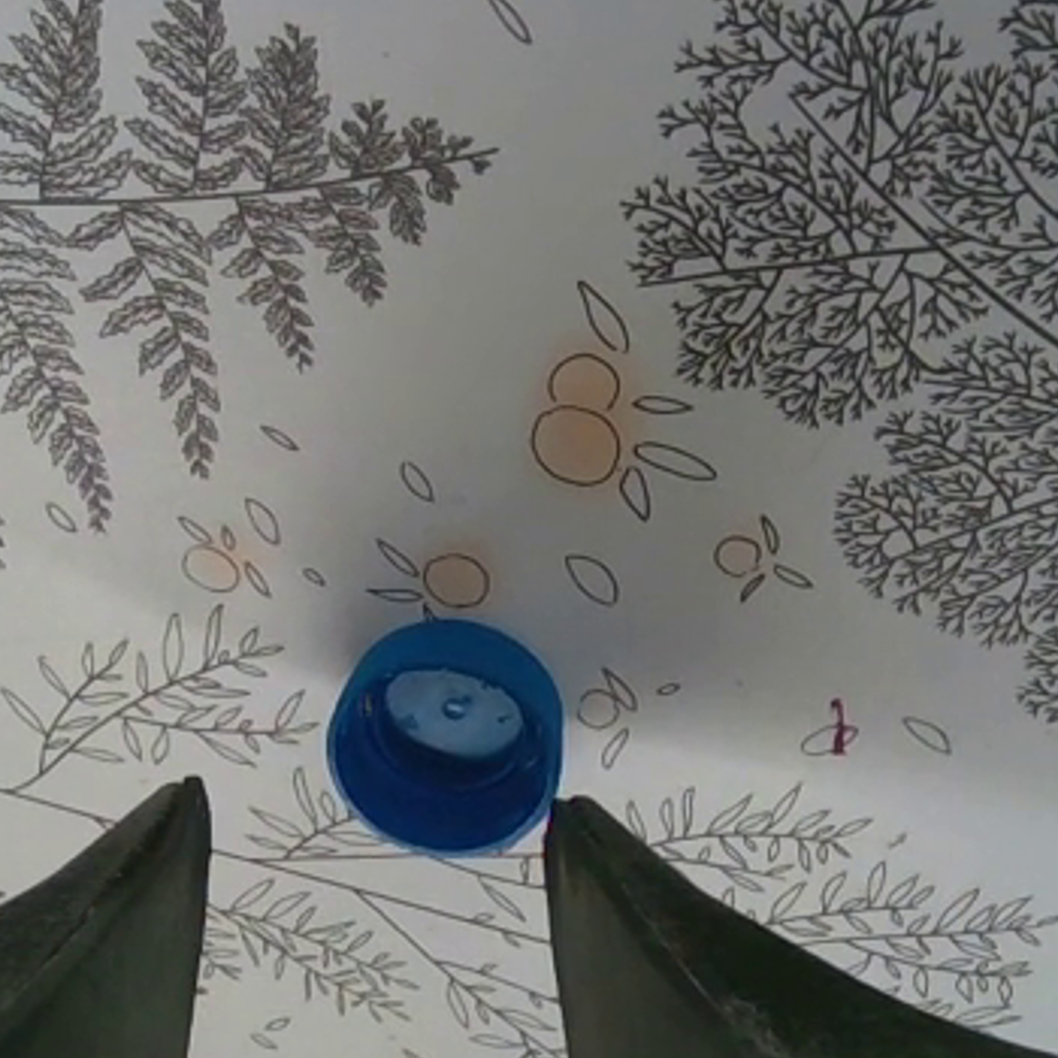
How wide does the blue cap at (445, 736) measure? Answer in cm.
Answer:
3.1 cm
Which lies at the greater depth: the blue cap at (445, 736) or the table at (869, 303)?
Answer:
the blue cap
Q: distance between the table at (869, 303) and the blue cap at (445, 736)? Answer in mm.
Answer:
77 mm
